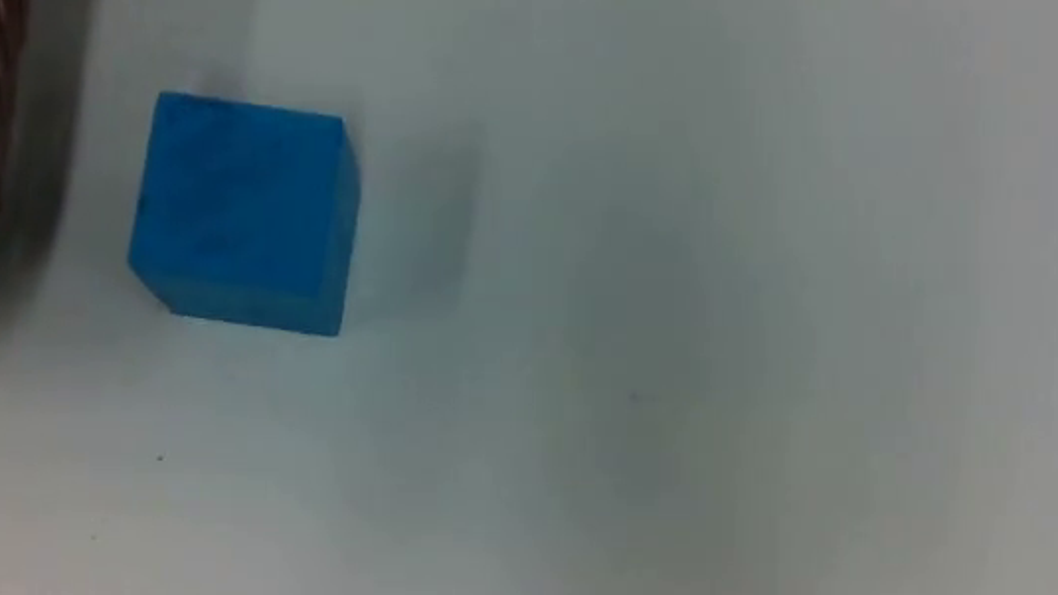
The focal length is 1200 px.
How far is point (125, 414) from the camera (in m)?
0.35
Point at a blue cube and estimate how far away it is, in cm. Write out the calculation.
Position in the image: (244, 234)
Opposite edges: (139, 198), (354, 230)
Size in the image = √((354 − 139)² + (230 − 198)²) = 217 px
True size ≈ 6.1 cm
Distance = focal length × true size ÷ size in the image = 1200 × 6.1 ÷ 217 = 33.7 cm
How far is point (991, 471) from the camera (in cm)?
36.1
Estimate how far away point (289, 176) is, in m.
0.32
